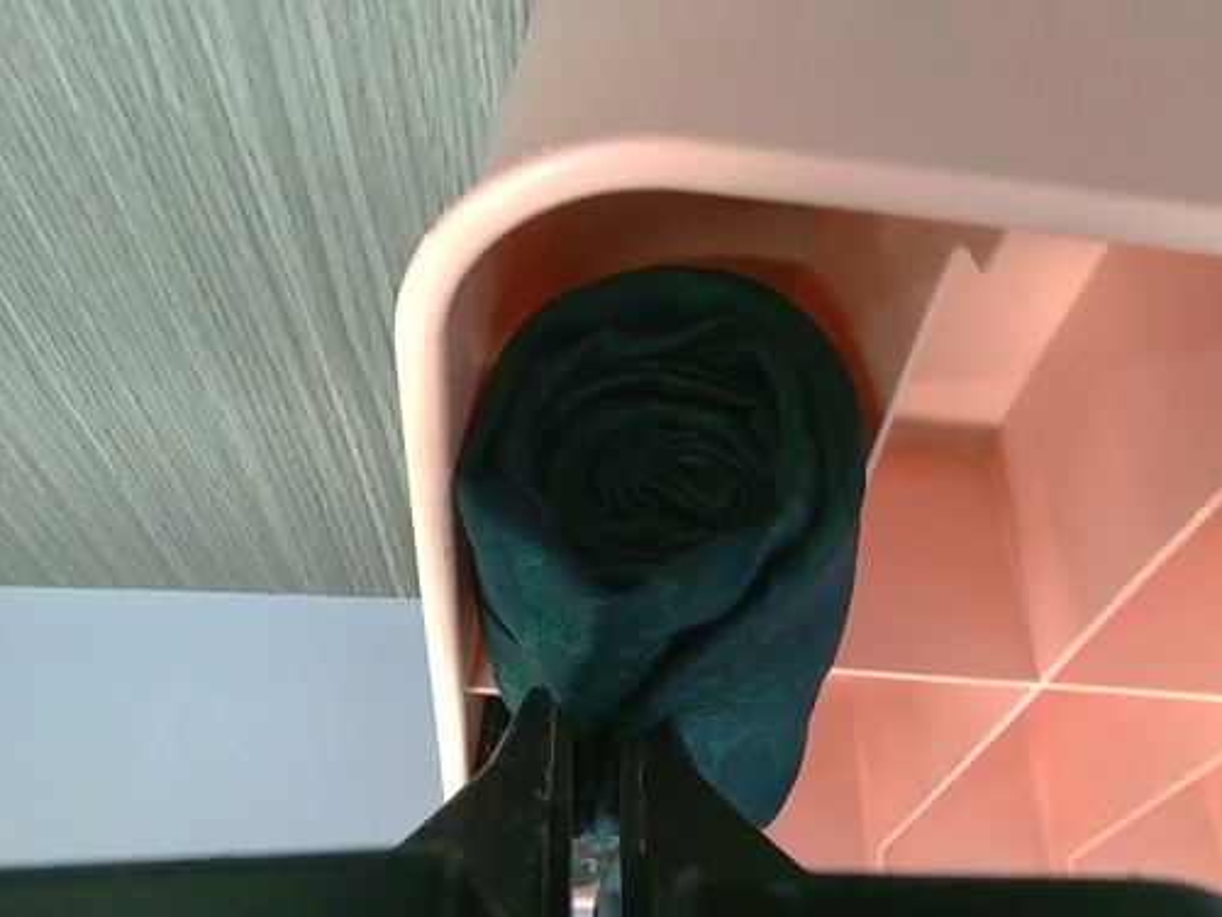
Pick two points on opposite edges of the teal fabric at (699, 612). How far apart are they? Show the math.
True span ~ 5.4 cm
Opposite edges: (491, 656), (852, 581)
Span in pixels = sqrt((852 - 491)**2 + (656 - 581)**2) = 369 px
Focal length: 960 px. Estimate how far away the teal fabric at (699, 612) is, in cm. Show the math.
Depth = focal length * true span / span in pixels = 960 * 5.4 / 369 = 14.0 cm
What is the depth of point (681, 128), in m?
0.088
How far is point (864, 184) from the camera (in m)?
0.089
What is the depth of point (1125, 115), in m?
0.099
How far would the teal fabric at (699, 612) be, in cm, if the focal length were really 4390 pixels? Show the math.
Depth = focal length * true span / span in pixels = 4390 * 5.4 / 369 = 64.2 cm
